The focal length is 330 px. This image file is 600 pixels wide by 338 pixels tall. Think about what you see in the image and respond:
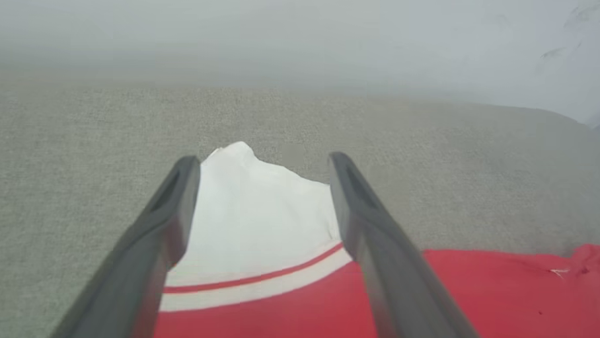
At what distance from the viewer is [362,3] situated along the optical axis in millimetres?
467

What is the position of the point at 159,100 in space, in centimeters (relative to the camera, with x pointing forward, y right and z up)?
(30.8, -13.9, 6.7)

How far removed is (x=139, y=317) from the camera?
2.46 inches

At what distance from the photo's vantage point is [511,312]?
276 millimetres

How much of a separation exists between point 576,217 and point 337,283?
0.317 metres

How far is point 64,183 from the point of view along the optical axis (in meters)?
0.227

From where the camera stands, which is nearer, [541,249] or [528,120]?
[541,249]

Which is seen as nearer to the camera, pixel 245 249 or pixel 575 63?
pixel 245 249

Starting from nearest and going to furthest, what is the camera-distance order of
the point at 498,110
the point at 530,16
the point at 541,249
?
the point at 541,249, the point at 498,110, the point at 530,16

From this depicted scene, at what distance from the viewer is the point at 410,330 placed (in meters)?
0.060

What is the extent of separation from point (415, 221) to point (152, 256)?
26.7cm

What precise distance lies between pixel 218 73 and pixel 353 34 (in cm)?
22.7

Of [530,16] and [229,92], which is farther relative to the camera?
[530,16]

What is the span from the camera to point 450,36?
56.4cm

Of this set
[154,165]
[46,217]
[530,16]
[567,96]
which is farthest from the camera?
[567,96]

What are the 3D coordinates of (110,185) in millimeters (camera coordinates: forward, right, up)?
(237, -143, -12)

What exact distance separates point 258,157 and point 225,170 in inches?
1.64

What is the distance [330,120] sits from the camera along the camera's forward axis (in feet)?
1.171

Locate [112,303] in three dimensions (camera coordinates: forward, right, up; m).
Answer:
(0.061, -0.035, -0.025)

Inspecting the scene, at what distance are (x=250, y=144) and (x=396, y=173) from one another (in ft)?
0.484

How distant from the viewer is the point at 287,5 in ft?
1.447

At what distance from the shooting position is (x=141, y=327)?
6.4 cm

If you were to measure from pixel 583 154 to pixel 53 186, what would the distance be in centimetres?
65.2
